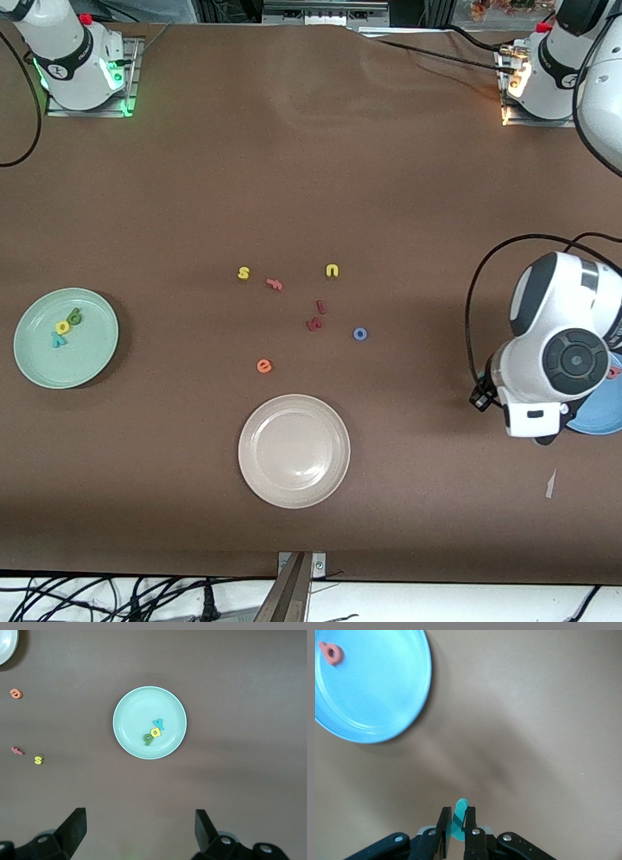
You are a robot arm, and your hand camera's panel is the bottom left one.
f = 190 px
How far is the green plate at pixel x=129, y=721 in front of your fingers, counting only the gripper's forward direction?
Options: 20.6 centimetres | 117.7 centimetres | 65.8 centimetres | 36.8 centimetres

36.8 centimetres

Quick one: lateral offset from the jaws to the green plate at pixel x=129, y=721?
Options: right: 5.7 centimetres | left: 5.7 centimetres

left: 5.7 centimetres

How far up or down in the gripper frame must the TCP shift to be aligned with the green plate at pixel x=129, y=721?
Options: down: 8.5 centimetres | up: 8.5 centimetres

up: 8.5 centimetres

